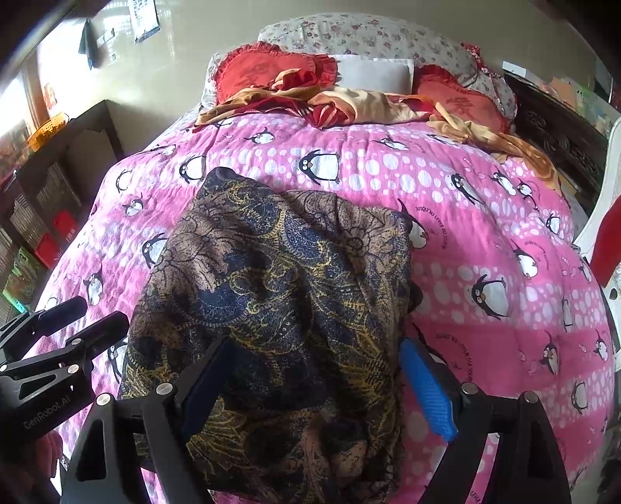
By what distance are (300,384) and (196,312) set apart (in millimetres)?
96

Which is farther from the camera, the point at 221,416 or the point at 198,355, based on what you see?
the point at 198,355

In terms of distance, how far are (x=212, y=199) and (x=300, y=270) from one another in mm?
129

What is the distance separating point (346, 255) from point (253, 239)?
8.2cm

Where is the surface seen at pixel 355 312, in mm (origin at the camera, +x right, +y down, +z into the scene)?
(28, 25, 152)

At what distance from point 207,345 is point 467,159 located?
1.320ft

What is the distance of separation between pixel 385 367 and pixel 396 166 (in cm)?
22.9

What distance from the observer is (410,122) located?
0.358 meters

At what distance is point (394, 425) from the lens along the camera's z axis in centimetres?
11.9

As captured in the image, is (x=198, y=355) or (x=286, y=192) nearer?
(x=198, y=355)

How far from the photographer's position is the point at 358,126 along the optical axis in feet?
1.090

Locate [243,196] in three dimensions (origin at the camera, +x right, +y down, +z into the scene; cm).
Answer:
(-6.7, -7.6, 21.9)

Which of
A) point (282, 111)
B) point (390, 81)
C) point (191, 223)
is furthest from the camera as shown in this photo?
point (390, 81)

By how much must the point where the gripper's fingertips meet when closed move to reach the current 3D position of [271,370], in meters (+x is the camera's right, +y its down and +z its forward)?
(-0.028, 0.026, 0.017)

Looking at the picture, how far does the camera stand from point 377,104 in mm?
329

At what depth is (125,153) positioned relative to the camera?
117.4cm

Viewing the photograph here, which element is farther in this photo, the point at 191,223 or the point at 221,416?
the point at 191,223

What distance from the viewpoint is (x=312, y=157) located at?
275 millimetres

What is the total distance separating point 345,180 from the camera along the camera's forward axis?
0.870ft

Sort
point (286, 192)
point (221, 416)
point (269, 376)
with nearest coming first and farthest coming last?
point (221, 416) → point (269, 376) → point (286, 192)

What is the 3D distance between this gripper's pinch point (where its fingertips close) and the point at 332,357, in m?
0.024

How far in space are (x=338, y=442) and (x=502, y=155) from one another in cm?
64.1

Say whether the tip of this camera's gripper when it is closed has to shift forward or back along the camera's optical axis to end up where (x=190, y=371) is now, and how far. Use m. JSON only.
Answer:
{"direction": "back", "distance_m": 0.049}

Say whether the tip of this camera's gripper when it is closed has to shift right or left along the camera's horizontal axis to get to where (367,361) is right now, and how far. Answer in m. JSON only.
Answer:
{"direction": "right", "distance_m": 0.032}

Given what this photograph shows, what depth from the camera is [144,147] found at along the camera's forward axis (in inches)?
46.43

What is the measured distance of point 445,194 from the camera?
0.238 meters

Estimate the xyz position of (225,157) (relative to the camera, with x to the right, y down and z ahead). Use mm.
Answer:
(-122, -165, 291)
